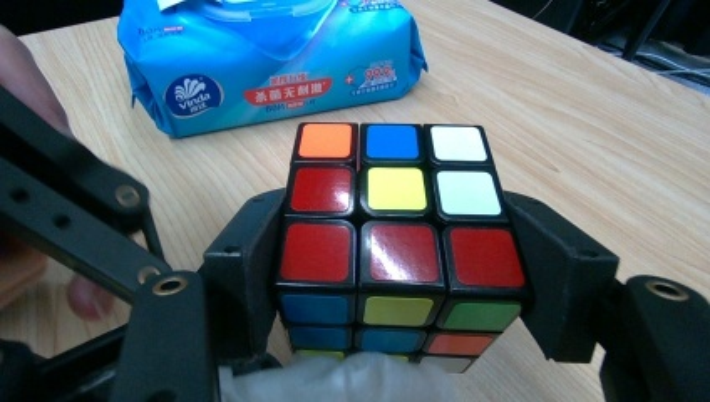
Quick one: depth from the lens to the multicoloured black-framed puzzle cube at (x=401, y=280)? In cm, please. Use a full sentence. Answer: The z-distance from the camera to the multicoloured black-framed puzzle cube at (x=401, y=280) is 7.0 cm.
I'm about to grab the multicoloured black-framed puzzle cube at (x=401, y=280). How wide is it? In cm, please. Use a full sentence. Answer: The multicoloured black-framed puzzle cube at (x=401, y=280) is roughly 4.9 cm across.
